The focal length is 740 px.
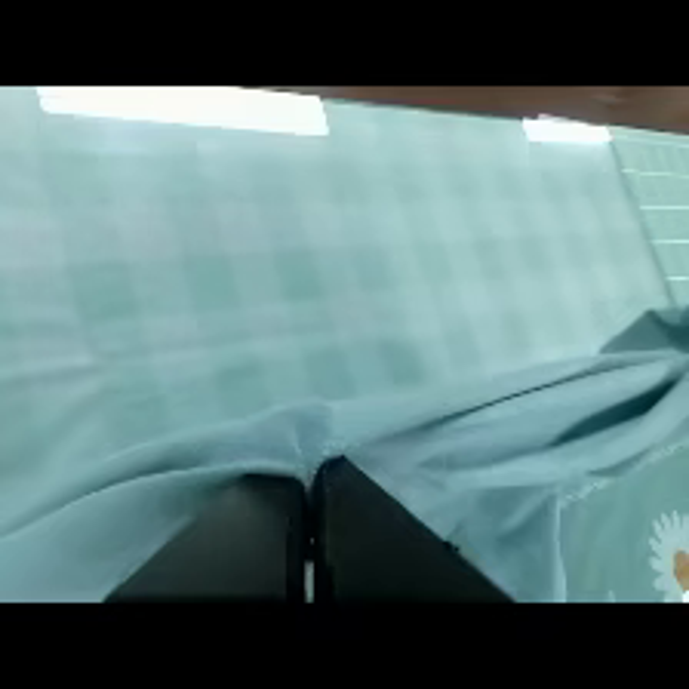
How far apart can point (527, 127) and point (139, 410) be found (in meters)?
0.538

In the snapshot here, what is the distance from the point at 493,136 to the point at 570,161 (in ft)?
0.363

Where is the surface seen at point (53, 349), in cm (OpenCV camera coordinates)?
(-16.0, -0.4, 44.2)

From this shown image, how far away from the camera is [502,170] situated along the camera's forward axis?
734mm

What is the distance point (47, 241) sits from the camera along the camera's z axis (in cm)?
45.9

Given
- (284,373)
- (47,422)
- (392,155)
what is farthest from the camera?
(392,155)

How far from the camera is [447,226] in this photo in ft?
2.188

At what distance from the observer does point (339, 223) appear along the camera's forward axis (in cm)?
60.1

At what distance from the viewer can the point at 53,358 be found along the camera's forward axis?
0.440m

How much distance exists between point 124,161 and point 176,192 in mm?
41

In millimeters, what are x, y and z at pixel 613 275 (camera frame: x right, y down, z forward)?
(301, -84, 759)

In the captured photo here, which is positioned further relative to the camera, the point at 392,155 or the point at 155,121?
the point at 392,155

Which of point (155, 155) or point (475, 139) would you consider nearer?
point (155, 155)

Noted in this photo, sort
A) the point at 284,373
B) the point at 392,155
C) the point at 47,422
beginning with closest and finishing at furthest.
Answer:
the point at 47,422 → the point at 284,373 → the point at 392,155

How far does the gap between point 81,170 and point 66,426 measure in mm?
171

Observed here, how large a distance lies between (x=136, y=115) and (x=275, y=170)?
0.372 ft

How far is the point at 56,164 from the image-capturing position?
0.474 metres

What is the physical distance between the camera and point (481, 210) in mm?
697

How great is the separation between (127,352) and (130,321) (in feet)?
0.070

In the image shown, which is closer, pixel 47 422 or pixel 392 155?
pixel 47 422

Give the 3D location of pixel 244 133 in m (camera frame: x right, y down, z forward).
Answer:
(-0.059, -0.173, 0.572)

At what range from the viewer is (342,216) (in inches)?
23.80

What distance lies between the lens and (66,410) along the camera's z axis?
434 mm
